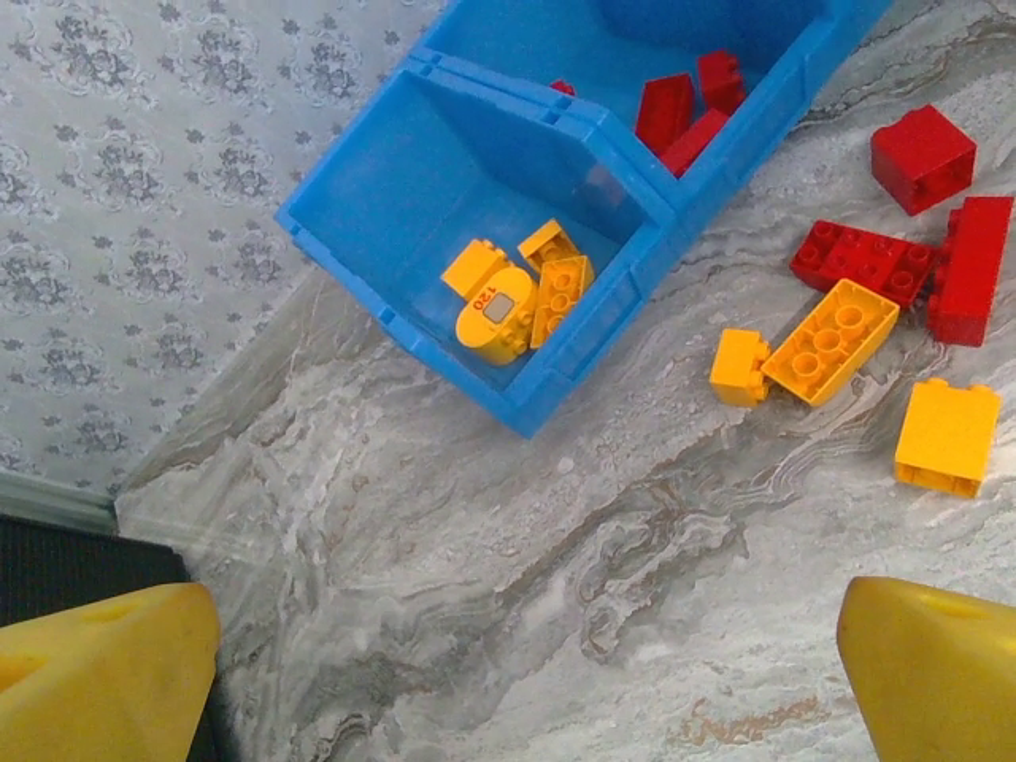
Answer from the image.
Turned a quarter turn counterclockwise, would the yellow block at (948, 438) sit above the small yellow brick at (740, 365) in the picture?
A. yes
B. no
A.
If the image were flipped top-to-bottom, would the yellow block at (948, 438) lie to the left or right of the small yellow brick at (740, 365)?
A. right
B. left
A.
